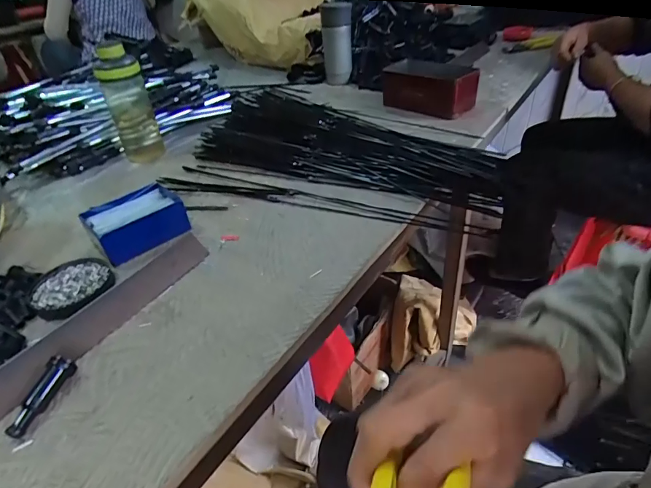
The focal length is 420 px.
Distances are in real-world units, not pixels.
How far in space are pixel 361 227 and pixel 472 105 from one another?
0.417 metres

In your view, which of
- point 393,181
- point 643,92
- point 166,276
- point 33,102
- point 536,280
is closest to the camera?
point 166,276

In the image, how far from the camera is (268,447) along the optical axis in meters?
1.029

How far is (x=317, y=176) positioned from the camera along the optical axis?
0.658 m

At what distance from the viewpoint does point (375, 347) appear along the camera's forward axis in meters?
1.152

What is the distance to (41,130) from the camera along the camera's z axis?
0.735 m

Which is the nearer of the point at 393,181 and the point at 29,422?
the point at 29,422

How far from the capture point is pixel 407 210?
1.812ft

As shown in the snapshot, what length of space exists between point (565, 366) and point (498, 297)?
4.038 feet

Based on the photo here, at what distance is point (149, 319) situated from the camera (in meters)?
0.433

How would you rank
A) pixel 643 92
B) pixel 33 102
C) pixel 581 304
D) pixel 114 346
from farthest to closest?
1. pixel 643 92
2. pixel 33 102
3. pixel 114 346
4. pixel 581 304

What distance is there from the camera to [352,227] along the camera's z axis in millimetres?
535

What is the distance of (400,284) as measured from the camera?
1250 millimetres

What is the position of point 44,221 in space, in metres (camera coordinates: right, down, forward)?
(-0.433, -0.035, 0.642)

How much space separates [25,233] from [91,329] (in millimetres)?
303

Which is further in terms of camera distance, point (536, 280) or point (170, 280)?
point (536, 280)

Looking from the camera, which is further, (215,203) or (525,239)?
(525,239)

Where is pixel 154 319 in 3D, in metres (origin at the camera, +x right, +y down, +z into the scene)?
(-0.177, 0.078, 0.433)

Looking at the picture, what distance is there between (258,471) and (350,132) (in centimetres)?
82.7

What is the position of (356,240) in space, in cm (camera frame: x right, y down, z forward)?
(3.9, -0.4, 51.1)

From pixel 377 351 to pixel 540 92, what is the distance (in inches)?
39.45

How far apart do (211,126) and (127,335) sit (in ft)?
1.768

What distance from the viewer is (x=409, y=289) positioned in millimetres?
1206
